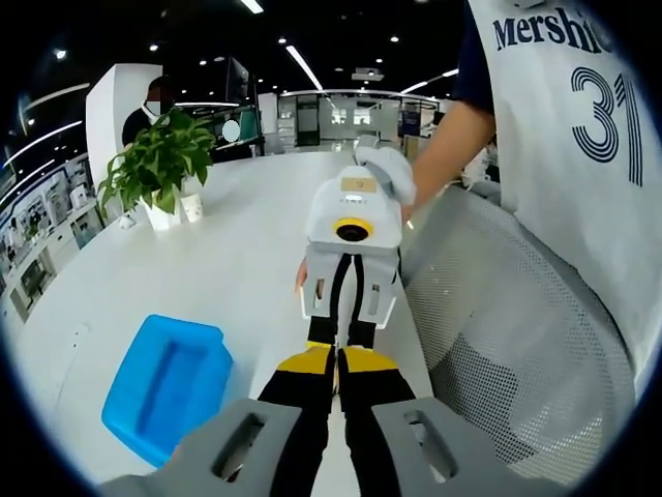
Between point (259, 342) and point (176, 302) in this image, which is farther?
point (176, 302)

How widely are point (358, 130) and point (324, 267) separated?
6004 mm

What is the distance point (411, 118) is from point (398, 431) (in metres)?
6.302

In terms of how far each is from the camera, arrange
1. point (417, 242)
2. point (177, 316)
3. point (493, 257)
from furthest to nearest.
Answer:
point (417, 242), point (177, 316), point (493, 257)

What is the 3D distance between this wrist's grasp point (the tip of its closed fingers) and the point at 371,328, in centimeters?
6.0

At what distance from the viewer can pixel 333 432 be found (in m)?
0.150

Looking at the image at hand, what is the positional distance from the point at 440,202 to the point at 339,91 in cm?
600.7

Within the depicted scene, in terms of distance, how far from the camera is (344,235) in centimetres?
15.6

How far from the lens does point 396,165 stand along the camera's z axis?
15.2cm

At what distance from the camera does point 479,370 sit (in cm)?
17.6

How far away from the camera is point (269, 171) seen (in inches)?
40.66

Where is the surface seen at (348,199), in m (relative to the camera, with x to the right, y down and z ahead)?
(0.009, -0.033, 0.141)

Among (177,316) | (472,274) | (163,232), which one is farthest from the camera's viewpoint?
(163,232)

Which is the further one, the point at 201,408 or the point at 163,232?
the point at 163,232

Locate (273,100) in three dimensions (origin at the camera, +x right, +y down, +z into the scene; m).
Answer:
(-1.616, -4.006, 4.719)

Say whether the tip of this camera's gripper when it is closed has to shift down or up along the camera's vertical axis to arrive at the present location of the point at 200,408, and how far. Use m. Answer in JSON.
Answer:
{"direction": "down", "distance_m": 0.083}

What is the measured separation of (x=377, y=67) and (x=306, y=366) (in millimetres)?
5706

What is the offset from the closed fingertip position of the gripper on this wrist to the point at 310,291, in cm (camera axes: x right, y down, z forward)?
(-2.3, -2.3, 7.1)

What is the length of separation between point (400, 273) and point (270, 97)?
6.228 meters

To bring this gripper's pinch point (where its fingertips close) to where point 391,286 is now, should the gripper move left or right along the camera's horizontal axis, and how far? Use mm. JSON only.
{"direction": "right", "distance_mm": 47}

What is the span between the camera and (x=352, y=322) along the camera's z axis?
0.172 m

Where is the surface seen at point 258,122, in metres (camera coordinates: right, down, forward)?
(-0.613, -1.032, 1.480)

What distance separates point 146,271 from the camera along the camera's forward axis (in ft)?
1.130

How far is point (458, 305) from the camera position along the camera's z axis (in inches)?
9.32

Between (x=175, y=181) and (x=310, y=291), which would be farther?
(x=175, y=181)

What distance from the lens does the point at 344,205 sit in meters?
0.141

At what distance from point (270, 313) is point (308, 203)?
404mm
